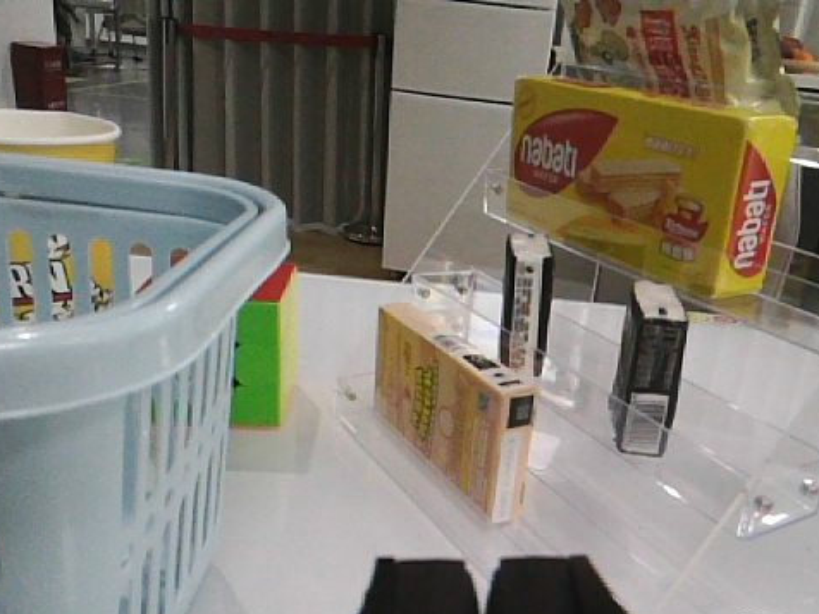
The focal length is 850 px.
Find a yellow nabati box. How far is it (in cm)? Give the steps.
Position in the image: (663, 184)
Edge pixels: (630, 265), (658, 97)
Span in the image = sqrt((658 - 630)**2 + (265 - 97)**2) = 170 px
Physical span ~ 9.0 cm
Depth = focal length * physical span / span in the image = 850 * 9.0 / 170 = 45.0 cm
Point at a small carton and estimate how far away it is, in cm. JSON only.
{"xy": [463, 408], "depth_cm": 48.2}
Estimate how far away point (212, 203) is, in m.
0.389
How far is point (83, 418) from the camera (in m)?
0.230
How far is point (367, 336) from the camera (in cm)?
74.0
